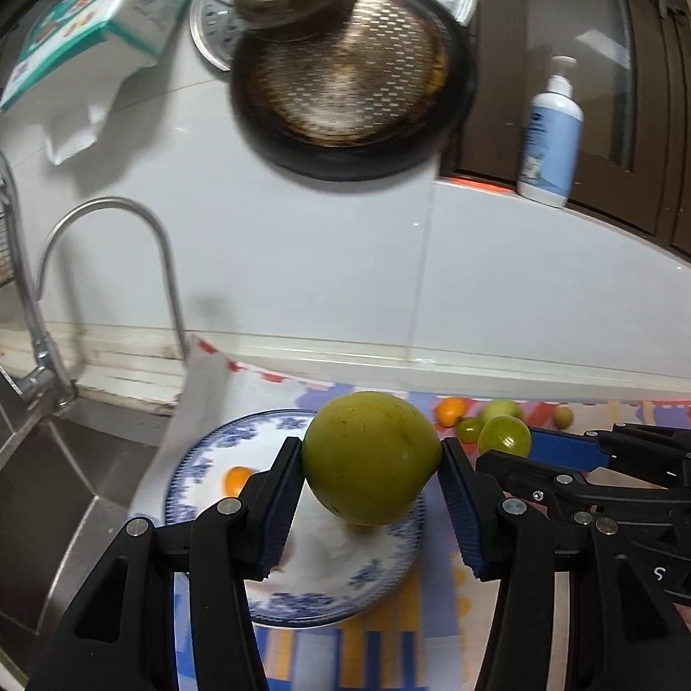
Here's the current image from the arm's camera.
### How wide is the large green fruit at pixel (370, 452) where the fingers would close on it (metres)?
Approximately 0.044 m.

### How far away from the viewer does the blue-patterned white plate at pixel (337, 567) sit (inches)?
Depth: 8.1 in.

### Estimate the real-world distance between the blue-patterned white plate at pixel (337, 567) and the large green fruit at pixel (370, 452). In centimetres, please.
Roughly 16.6 cm.

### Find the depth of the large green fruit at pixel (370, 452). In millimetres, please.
It's about 98 mm away.

